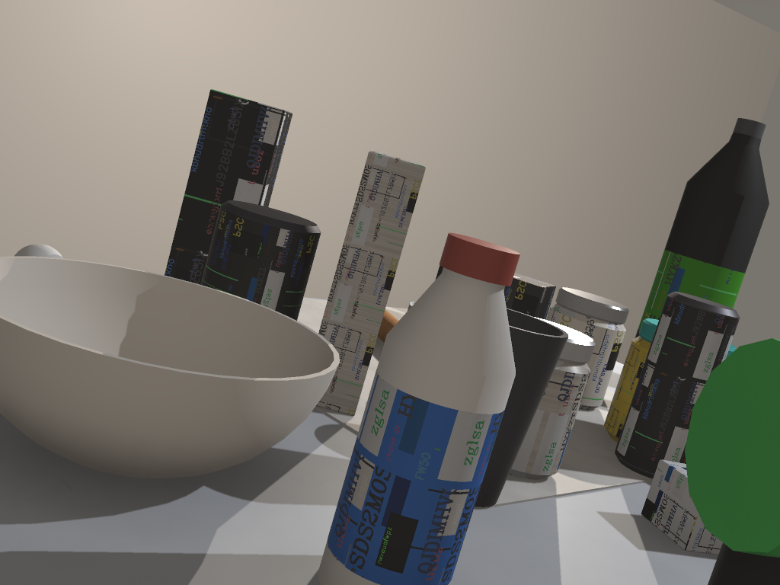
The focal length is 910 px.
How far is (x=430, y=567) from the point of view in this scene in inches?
14.26

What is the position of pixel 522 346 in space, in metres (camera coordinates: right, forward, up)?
(0.070, 0.486, -0.029)

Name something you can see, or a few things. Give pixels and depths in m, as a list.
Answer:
- bottle (427, 427): 0.350 m
- can (674, 380): 0.655 m

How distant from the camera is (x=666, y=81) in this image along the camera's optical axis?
553.1cm

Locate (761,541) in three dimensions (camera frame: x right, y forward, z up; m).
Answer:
(0.117, 0.287, -0.078)

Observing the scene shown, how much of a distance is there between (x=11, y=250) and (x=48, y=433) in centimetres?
394.1

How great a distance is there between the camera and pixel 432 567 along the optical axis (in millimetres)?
362

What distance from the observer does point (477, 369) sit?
0.348m

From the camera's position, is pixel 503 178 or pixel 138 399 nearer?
pixel 138 399

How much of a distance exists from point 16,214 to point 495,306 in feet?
13.162

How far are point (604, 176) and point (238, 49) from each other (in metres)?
2.394

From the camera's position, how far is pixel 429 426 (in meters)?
0.349

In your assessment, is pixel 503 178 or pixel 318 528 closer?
pixel 318 528

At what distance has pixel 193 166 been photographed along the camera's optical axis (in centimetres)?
75.0

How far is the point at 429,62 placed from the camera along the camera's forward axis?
4.739m

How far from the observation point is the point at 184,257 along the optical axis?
2.498 feet

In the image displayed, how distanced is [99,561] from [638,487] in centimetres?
41.2

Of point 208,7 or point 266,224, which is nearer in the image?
point 266,224
